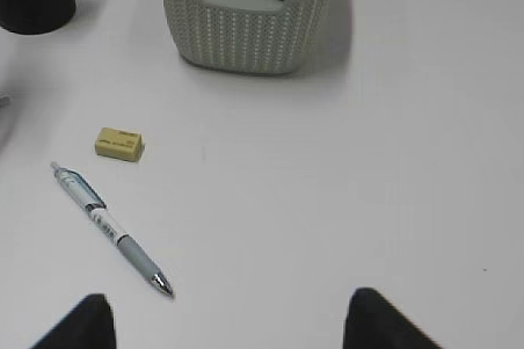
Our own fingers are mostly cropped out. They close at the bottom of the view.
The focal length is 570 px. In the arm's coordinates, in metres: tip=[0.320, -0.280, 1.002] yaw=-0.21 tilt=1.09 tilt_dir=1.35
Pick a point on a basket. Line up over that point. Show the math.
Basket: pixel (248, 24)
Spot straight below the gripper: below the picture
Error right in the picture ≈ 0.021 m
Error up in the picture ≈ 0.350 m
Picture right, in the arm's axes = (cos(yaw), sin(yaw)) = (cos(-0.21), sin(-0.21)) = (0.978, -0.208)
Picture up, in the arm's axes = (-sin(yaw), cos(yaw)) = (0.208, 0.978)
Move = error right × picture right + error up × picture up = 0.021 × (0.978, -0.208) + 0.350 × (0.208, 0.978) = (0.093, 0.338) m
Target = tip + move = (0.320, -0.280) + (0.093, 0.338) = (0.413, 0.058) m
Length of the move = √(0.093² + 0.338²) = 0.351 m
Already lined up (within 0.02 m)? 0.351 ≥ 0.02, so no
